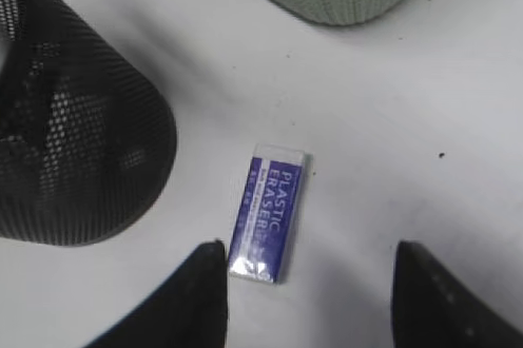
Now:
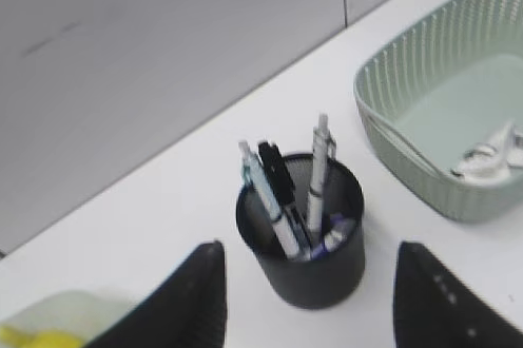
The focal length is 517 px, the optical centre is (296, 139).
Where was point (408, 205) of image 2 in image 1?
[244, 16]
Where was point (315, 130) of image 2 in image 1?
out of view
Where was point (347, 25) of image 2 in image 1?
out of view
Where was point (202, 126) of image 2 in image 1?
out of view
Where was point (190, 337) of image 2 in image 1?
on the gripper
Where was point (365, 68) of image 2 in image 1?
out of view
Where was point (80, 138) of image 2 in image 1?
out of view
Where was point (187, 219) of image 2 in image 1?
out of view
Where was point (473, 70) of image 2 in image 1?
out of view
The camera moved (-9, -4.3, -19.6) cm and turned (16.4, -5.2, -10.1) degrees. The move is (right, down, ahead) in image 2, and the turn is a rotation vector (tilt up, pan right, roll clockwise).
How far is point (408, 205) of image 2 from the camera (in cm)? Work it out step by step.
Same point in image 1: (244, 16)
Lens distortion: small
Corrected for the turn = (244, 16) rotated by (-16.4, 5.2, 10.1) degrees = (301, 163)
Shift in x = 301 − 408 = -107 px
Pixels from centre = 301 − 296 = 5 px
Depth = (focal length × move right − pixels from centre × move ahead) ÷ shift = (517 × (-9) − 5 × (-19.6)) ÷ (-107) = (-4653 − (-98)) ÷ (-107) = -4555 ÷ (-107) = 42.6 cm
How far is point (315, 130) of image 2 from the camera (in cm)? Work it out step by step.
Same point in image 1: out of view, so can't triangulate
Depth ≈ 33.1 cm
